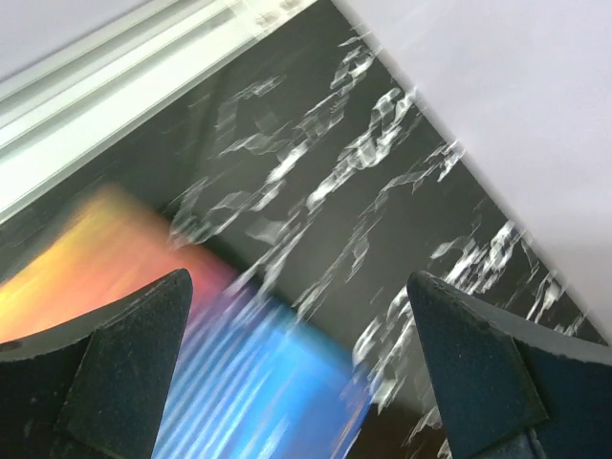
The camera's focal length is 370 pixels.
[request] Compute the depth of pixel (505, 323) in camera coordinates.
[a] 17.7 cm [b] 34.0 cm [c] 9.2 cm [d] 4.8 cm
[reply] c
[request] Quick one: depth of pixel (498, 37)?
[a] 6.0 cm [b] 12.4 cm [c] 2.9 cm [d] 25.7 cm
[reply] d
[request] What's the spatial distance between pixel (505, 323) and pixel (246, 225)?
[a] 18.8 cm [b] 55.6 cm [c] 10.9 cm [d] 32.3 cm
[reply] a
[request] camera distance: pixel (543, 337) less than pixel (334, 160)?
[a] No [b] Yes
[reply] b
[request] Which object, pixel (489, 315) or pixel (246, 225), has more distance to the camera?
[a] pixel (489, 315) [b] pixel (246, 225)
[reply] b
[request] the depth at pixel (321, 132)?
[a] 28.7 cm [b] 16.9 cm
[reply] a
